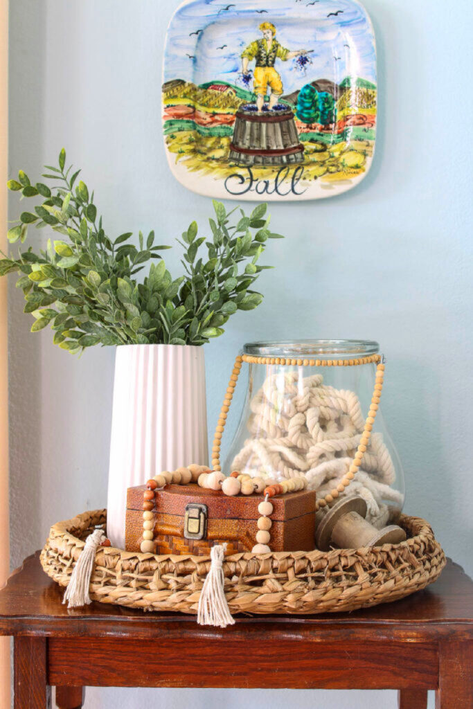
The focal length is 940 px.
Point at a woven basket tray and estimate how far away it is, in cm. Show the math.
Position in the image: (250, 572)
Edge pixels: (43, 566), (438, 575)
Apparent span = sqrt((438 - 43)**2 + (575 - 566)**2) = 395 px
Actual span ~ 39.0 cm
Depth = focal length * actual span / apparent span = 940 * 39.0 / 395 = 92.8 cm
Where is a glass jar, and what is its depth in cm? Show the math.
Position in the image: (316, 422)
Edge pixels: (242, 354), (403, 501)
Apparent span = sqrt((403 - 242)**2 + (501 - 354)**2) = 218 px
Actual span ~ 24.7 cm
Depth = focal length * actual span / apparent span = 940 * 24.7 / 218 = 106.5 cm
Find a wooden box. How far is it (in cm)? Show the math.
Position in the image: (220, 521)
Edge pixels: (127, 519), (314, 522)
Apparent span = sqrt((314 - 127)**2 + (522 - 519)**2) = 187 px
Actual span ~ 19.1 cm
Depth = focal length * actual span / apparent span = 940 * 19.1 / 187 = 96.0 cm
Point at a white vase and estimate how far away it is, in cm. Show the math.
Position in the image: (154, 419)
Edge pixels: (115, 545), (176, 345)
Apparent span = sqrt((176 - 115)**2 + (545 - 345)**2) = 209 px
Actual span ~ 24.6 cm
Depth = focal length * actual span / apparent span = 940 * 24.6 / 209 = 110.6 cm
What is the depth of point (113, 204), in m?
1.367
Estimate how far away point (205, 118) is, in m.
1.345
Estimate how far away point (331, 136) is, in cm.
133.6
